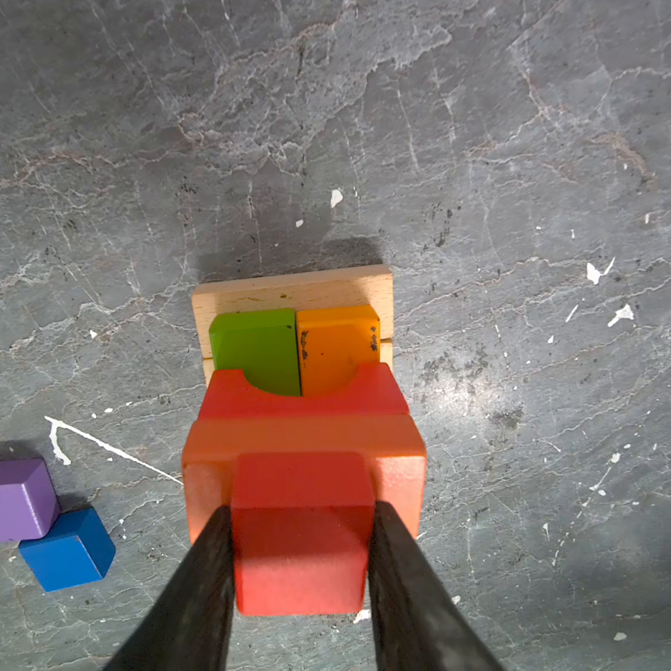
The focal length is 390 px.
Going straight to the red block near (301, 498) from the purple cube near (8, 495), does the wrist move toward the image's right or left side?
Answer: right
Do you agree or disagree: the gripper isn't to the right of the blue cube near (69, 558) in the wrist camera image.
Answer: disagree
If this photo were flipped top-to-bottom, would the blue cube near (69, 558) appear to the left or right of the red block near (301, 498)?
Answer: left
Would the red block near (301, 498) need a longer hook than the blue cube near (69, 558) to pull it in to the camera?
Answer: no
